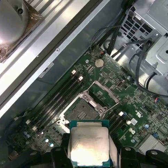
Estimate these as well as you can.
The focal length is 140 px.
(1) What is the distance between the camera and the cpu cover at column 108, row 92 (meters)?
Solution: Approx. 0.313 meters.
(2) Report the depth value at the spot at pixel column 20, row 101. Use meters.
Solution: Approx. 0.226 meters.
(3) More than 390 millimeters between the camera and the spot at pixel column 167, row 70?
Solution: No.
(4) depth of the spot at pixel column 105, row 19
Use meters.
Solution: Approx. 0.258 meters.
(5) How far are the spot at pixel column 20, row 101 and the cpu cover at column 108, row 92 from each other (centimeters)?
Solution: Approx. 18.2 centimeters.
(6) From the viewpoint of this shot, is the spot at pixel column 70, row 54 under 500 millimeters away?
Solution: Yes.
